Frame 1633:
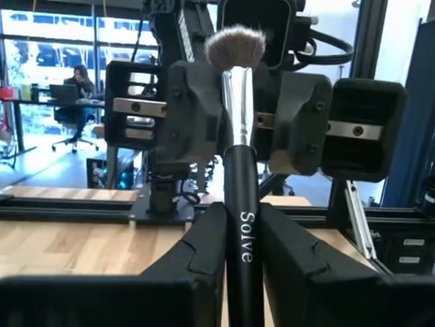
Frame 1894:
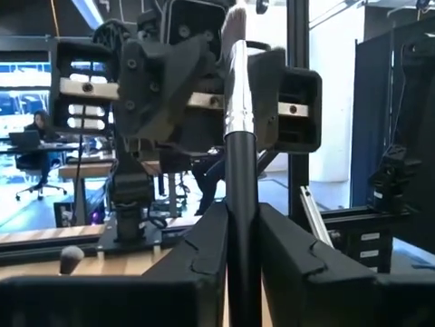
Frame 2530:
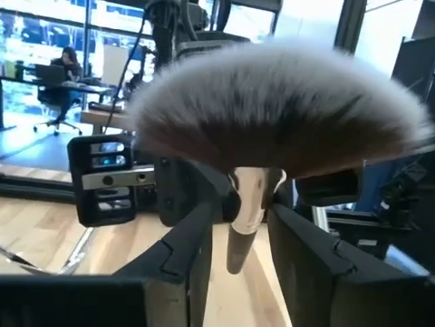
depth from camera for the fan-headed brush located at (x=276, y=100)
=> Relative to the camera, the fan-headed brush located at (x=276, y=100) sits at a depth of 0.08m.
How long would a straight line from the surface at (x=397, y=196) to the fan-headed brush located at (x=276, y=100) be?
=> The fan-headed brush located at (x=276, y=100) lies at a distance from the surface at (x=397, y=196) of about 0.75m.
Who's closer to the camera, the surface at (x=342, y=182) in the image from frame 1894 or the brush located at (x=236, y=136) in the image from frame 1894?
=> The nearer to the camera, of the surface at (x=342, y=182) in the image from frame 1894 and the brush located at (x=236, y=136) in the image from frame 1894, is the brush located at (x=236, y=136) in the image from frame 1894.
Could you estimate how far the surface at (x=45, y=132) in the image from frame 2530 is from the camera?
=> The surface at (x=45, y=132) in the image from frame 2530 has a depth from the camera of 4.03m.
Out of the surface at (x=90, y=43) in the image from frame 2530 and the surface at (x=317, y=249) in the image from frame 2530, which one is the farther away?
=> Between the surface at (x=90, y=43) in the image from frame 2530 and the surface at (x=317, y=249) in the image from frame 2530, the more distant from the lens is the surface at (x=90, y=43) in the image from frame 2530.
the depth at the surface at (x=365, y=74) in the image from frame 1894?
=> The depth of the surface at (x=365, y=74) in the image from frame 1894 is 2.66m.
